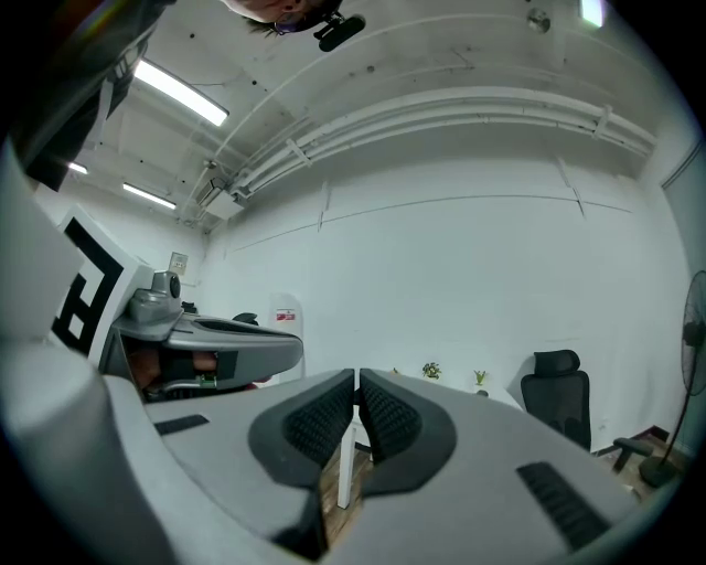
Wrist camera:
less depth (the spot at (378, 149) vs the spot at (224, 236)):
the spot at (378, 149)
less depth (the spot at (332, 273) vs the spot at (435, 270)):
the spot at (435, 270)
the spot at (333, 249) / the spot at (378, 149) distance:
1.39 meters
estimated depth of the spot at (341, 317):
1.43 meters
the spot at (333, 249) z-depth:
1.62 meters
